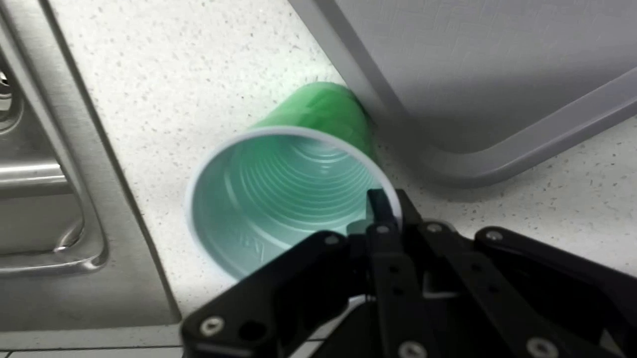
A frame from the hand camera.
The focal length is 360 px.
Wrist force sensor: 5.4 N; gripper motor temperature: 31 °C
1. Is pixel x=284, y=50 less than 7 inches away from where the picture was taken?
Nope.
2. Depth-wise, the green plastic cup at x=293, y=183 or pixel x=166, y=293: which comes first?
green plastic cup at x=293, y=183
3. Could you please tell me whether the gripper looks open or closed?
Closed, or nearly closed
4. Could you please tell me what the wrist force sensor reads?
5.4 N
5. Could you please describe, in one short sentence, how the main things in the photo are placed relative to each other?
The green cup is lying on the countertop between the metal sink and the grey tray.
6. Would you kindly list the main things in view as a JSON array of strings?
["green plastic cup", "metal sink", "grey plastic tray", "speckled white countertop", "black robot gripper"]
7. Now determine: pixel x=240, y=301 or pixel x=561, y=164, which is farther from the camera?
pixel x=561, y=164
